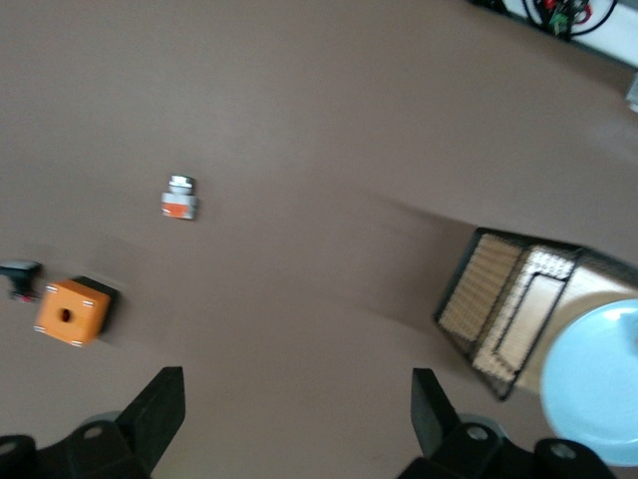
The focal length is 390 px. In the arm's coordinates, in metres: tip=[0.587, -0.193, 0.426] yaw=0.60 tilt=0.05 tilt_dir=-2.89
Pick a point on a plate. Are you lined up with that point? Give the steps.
Plate: pixel (590, 369)
Where the gripper would land: (328, 264)
Gap right in the picture ≈ 0.293 m
Gap up in the picture ≈ -0.103 m
Picture right, in the arm's axes = (cos(yaw), sin(yaw)) = (cos(0.60), sin(0.60)) = (0.825, 0.565)
Picture up, in the arm's axes = (-sin(yaw), cos(yaw)) = (-0.565, 0.825)
Move = gap right * picture right + gap up * picture up = 0.293 * (0.825, 0.565) + (-0.103) * (-0.565, 0.825) = (0.300, 0.081) m
New position = tip + move = (0.587, -0.193) + (0.300, 0.081) = (0.887, -0.112) m
Length of the move = sqrt(0.300^2 + 0.081^2) = 0.311 m
Lined up (within 0.02 m)? 0.311 >= 0.02, so no
